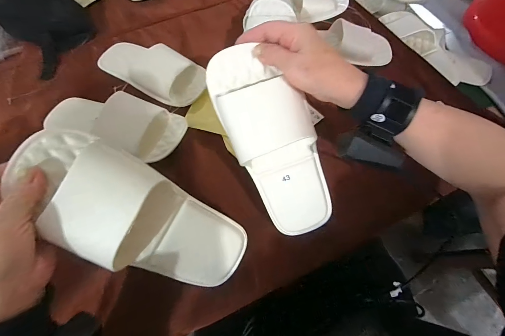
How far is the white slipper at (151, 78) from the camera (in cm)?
48.5
